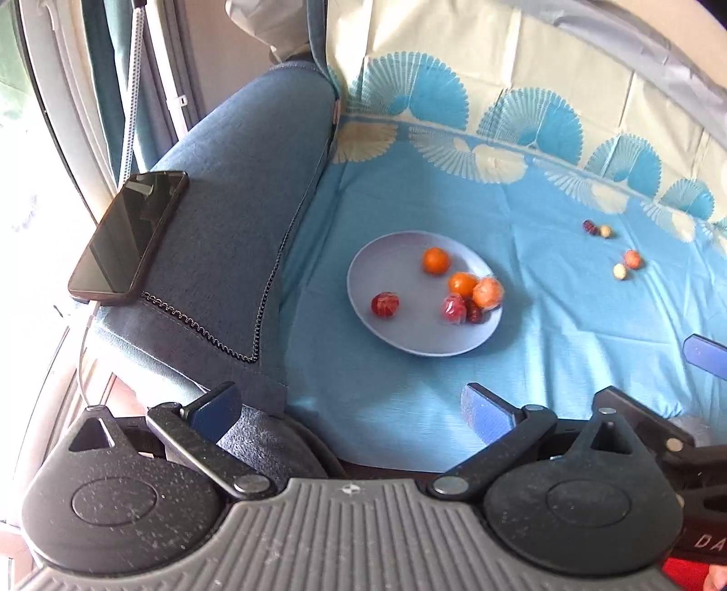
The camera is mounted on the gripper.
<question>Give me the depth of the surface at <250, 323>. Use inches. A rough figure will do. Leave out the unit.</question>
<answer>12</answer>
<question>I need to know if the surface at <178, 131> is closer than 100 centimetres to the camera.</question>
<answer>Yes.</answer>
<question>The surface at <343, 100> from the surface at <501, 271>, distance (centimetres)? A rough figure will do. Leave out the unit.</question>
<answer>47</answer>
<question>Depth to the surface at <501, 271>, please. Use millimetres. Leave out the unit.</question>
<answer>457</answer>
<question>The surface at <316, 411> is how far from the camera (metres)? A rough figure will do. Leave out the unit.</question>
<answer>0.33</answer>
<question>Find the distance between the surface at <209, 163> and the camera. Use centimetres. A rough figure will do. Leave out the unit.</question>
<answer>33</answer>
